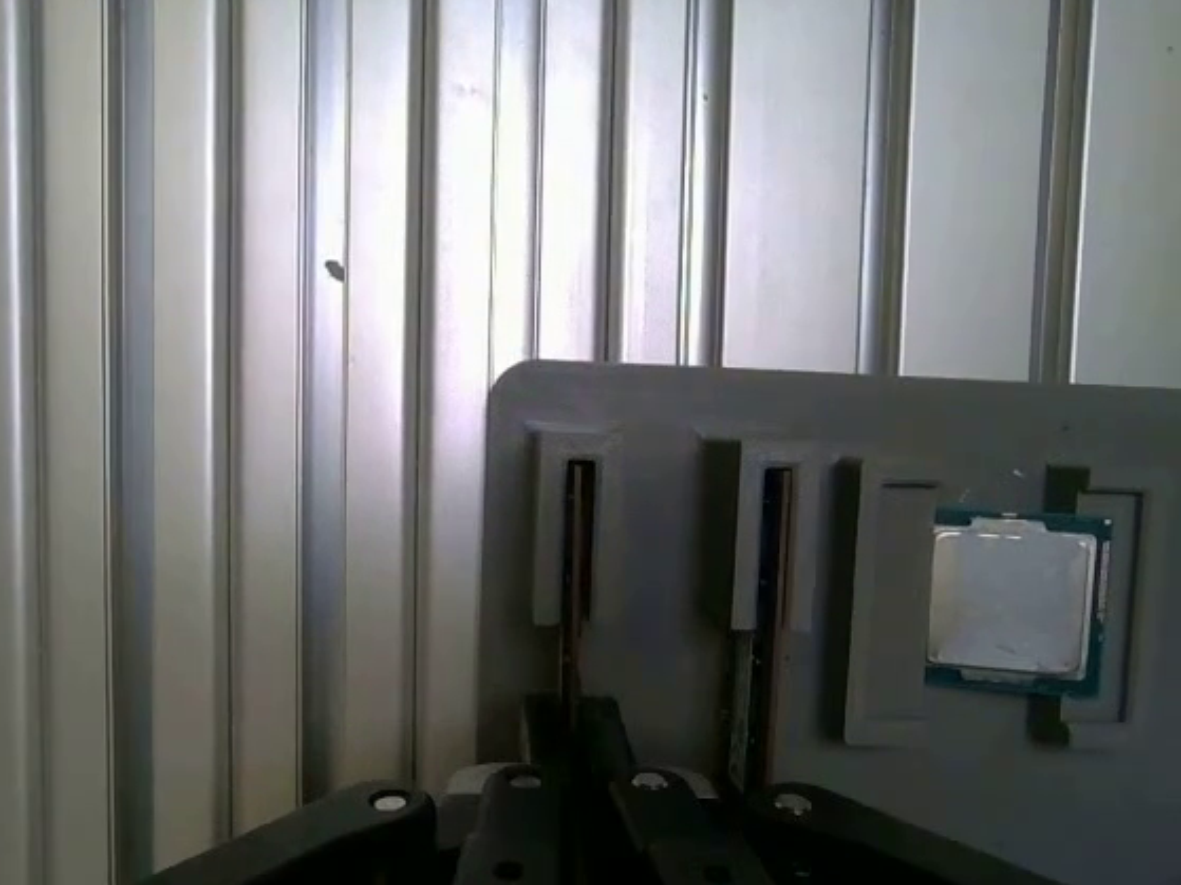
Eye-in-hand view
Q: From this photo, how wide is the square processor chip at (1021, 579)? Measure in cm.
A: 3.2 centimetres
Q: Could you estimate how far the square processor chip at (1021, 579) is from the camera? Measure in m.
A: 0.166 metres
